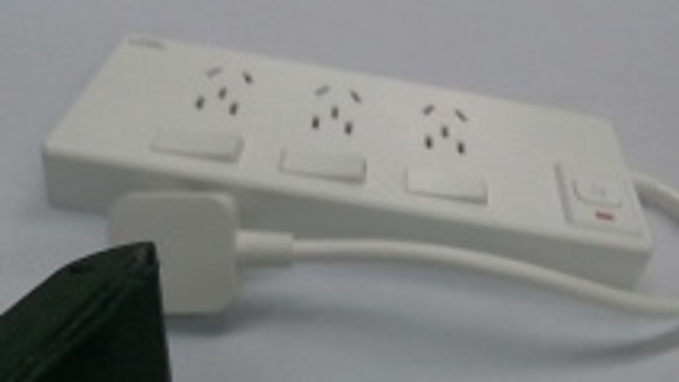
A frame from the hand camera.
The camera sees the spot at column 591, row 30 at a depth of 43.2 cm.
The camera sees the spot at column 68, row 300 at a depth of 7.8 cm.
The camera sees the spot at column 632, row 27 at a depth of 44.4 cm.
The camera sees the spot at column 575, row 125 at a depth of 29.2 cm.
